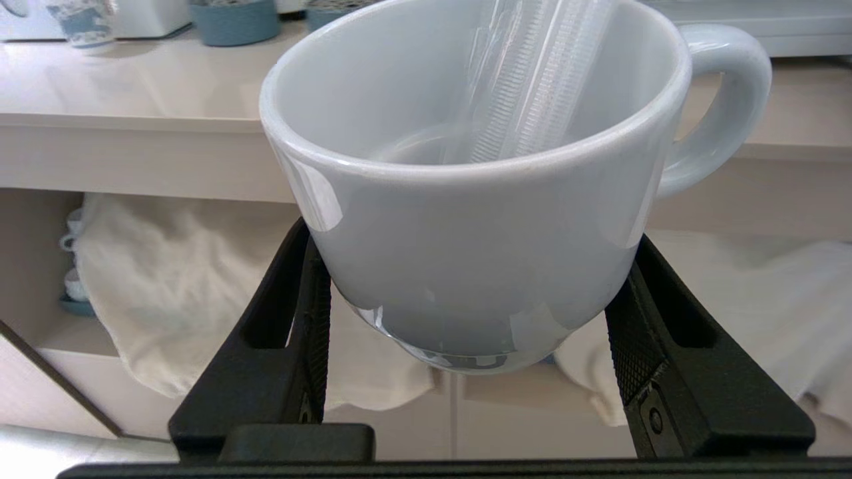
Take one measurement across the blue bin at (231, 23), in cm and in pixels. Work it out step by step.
True size ~ 10.9 cm
Endpoints: (196, 25), (278, 21)
Size in pixels = sqrt((278 - 196)**2 + (25 - 21)**2) = 82 px
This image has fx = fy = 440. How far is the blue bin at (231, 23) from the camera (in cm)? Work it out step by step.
Distance from the camera = focal length * true size / size in pixels = 440 * 10.9 / 82 = 58.5 cm
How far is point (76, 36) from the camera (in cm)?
58.4
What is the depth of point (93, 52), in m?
0.60
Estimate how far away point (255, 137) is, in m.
0.43
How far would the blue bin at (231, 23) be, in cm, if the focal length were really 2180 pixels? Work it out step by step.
Distance from the camera = focal length * true size / size in pixels = 2180 * 10.9 / 82 = 289.8 cm
